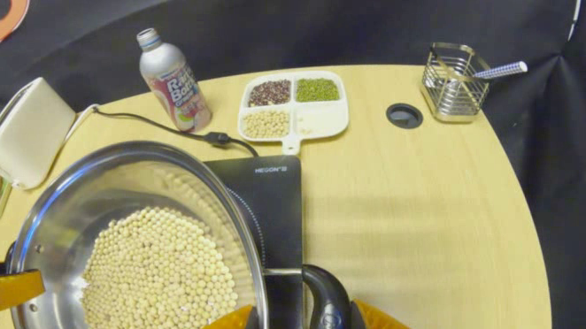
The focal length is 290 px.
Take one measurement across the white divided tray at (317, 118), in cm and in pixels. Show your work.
Real size ≈ 16.3 cm
Opposite edges: (238, 117), (348, 108)
Size in the image = √((348 − 238)² + (117 − 108)²) = 110 px
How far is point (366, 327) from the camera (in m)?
0.12
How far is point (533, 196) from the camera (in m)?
0.66
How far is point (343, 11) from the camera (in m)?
0.43
